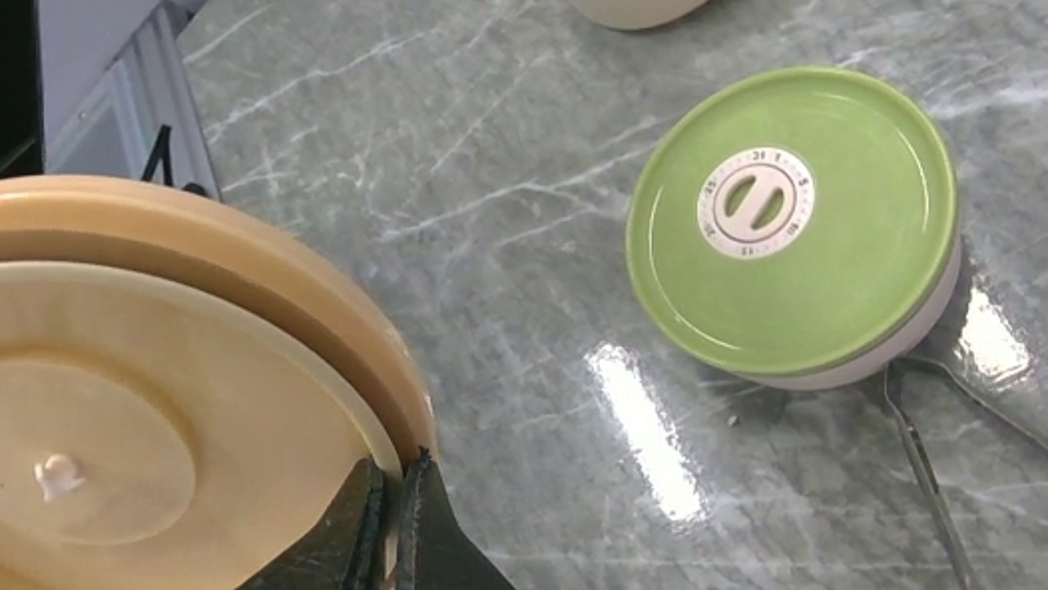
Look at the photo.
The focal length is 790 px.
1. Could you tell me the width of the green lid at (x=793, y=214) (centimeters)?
Somewhere near 11.3 cm.
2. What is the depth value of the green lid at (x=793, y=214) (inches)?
Around 11.3 in.
